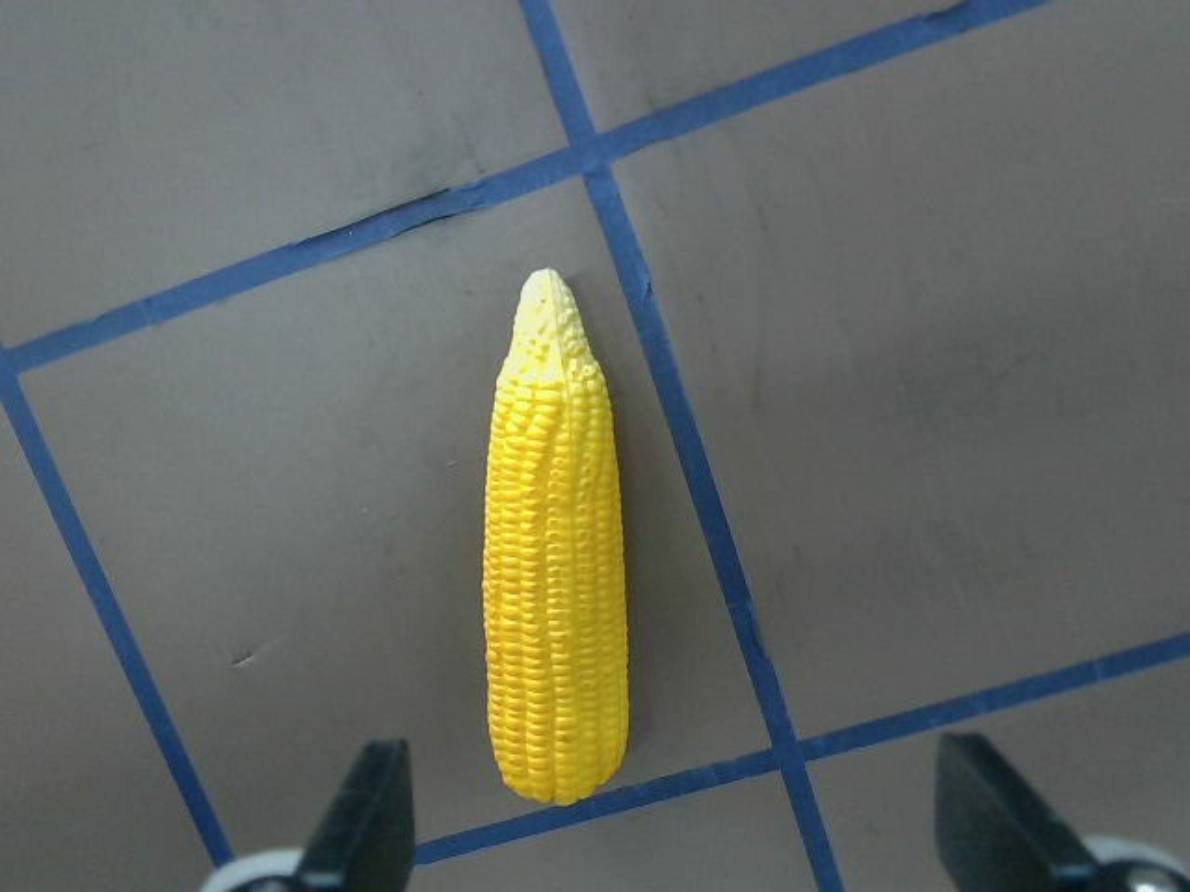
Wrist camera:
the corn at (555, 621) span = 18.1 cm.
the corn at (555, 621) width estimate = 4.6 cm.
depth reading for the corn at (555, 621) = 28.4 cm.
